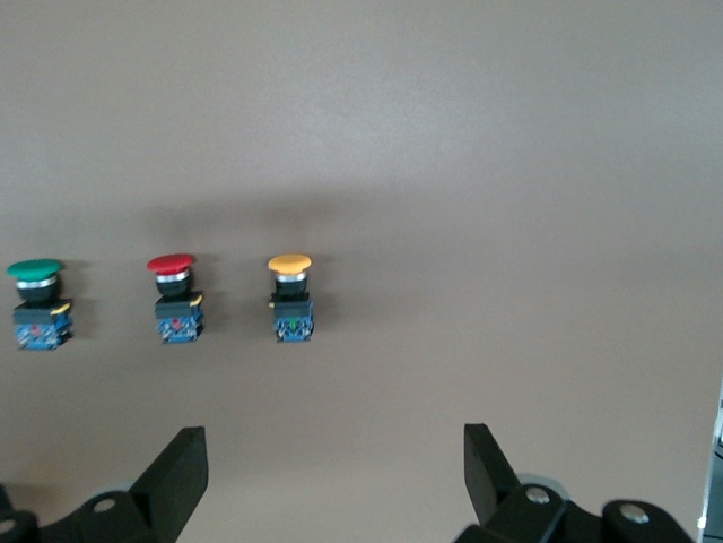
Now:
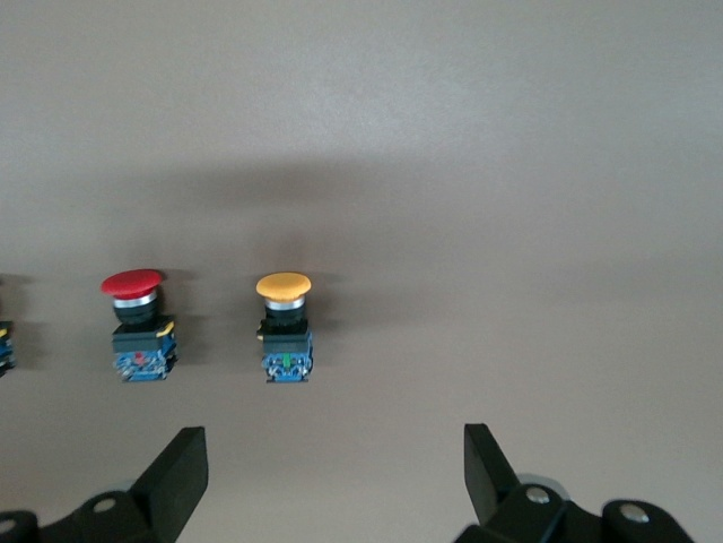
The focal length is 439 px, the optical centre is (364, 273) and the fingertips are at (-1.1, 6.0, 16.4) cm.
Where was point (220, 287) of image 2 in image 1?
[239, 268]
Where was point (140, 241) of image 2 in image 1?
[175, 232]
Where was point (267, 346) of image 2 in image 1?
[277, 312]
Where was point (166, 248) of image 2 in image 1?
[196, 237]
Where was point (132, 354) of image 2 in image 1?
[170, 320]
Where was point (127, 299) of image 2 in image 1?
[166, 275]
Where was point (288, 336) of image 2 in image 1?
[294, 303]
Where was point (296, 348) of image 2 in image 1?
[300, 312]
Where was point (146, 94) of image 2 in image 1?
[180, 116]
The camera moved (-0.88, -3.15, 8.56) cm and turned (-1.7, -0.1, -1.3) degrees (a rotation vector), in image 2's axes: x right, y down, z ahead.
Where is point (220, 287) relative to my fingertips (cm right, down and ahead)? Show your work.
In image 1: (239, 268)
Lens distortion: small
With the camera's turn undone = (239, 268) rotated by (1.7, 0.1, 1.3) degrees = (240, 252)
Disparity in y = 252 − 287 = -35 px
Pixels from centre = 252 − 273 = -21 px
Depth = (focal length × move down − pixels from centre × move ahead) / disparity = (439 × (-3.15) − (-21) × 8.56) / (-35) = (-1382.85 − (-179.76)) / (-35) = -1203.09 / (-35) = 34.4 cm
Right of the camera = (x − centre x) × depth / focal length = (220 − 364) × 34.4 / 439 = -11.3 cm
Down from the camera = (y − centre y) × depth / focal length = (287 − 273) × 34.4 / 439 = 1.1 cm
From the fingertips = (right, down, depth) − fingertips = (-11.3, 1.1, 34.4) − (-1.1, 6.0, 16.4) = (-10.2, -4.9, 18.0) cm
Between the fingers? no
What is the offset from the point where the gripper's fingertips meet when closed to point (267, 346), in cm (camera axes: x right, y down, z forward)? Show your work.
In image 1: (277, 312)
Lens distortion: small
With the camera's turn undone = (277, 312) rotated by (1.7, 0.1, 1.3) degrees = (277, 297)
Disparity in y = 297 − 346 = -49 px
Pixels from centre = 297 − 273 = 24 px
Depth = (focal length × move down − pixels from centre × move ahead) / disparity = (439 × (-3.15) − 24 × 8.56) / (-49) = (-1382.85 − 205.44) / (-49) = -1588.29 / (-49) = 32.4 cm
Right of the camera = (x − centre x) × depth / focal length = (267 − 364) × 32.4 / 439 = -7.2 cm
Down from the camera = (y − centre y) × depth / focal length = (346 − 273) × 32.4 / 439 = 5.4 cm
From the fingertips = (right, down, depth) − fingertips = (-7.2, 5.4, 32.4) − (-1.1, 6.0, 16.4) = (-6.1, -0.6, 16.0) cm
Between the fingers? no
